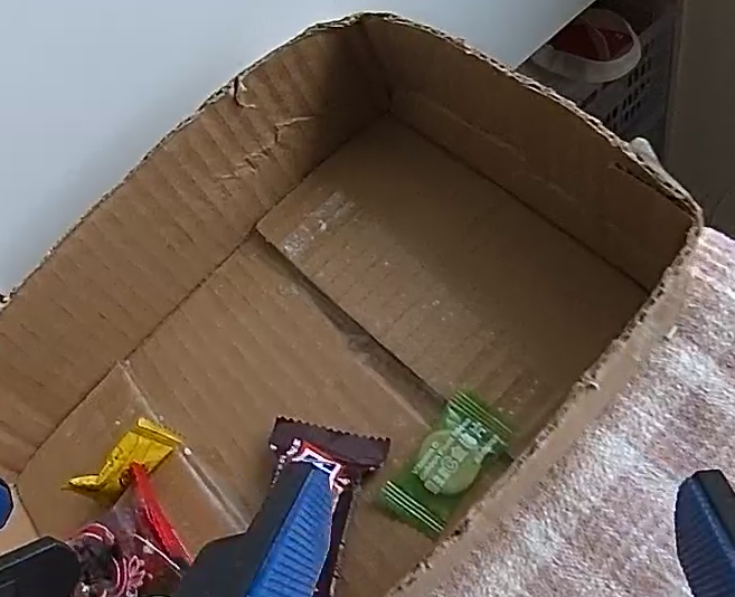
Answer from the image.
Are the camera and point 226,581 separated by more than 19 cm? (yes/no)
No.
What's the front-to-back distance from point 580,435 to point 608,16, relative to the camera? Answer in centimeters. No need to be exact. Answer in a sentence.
The distance from the camera to point 608,16 minus the distance to point 580,435 comes out to 41 cm.
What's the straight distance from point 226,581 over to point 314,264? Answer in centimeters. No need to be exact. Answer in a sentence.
The straight-line distance between point 226,581 and point 314,264 is 19 cm.
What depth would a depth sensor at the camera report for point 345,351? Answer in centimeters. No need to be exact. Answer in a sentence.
By my estimate, point 345,351 is 25 cm from the camera.
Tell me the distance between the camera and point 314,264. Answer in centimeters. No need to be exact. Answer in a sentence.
The depth of point 314,264 is 27 cm.
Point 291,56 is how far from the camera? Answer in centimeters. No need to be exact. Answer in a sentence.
Point 291,56 sits 26 cm from the camera.
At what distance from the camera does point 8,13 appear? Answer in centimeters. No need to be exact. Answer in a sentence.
Measured from the camera, point 8,13 is 22 cm away.
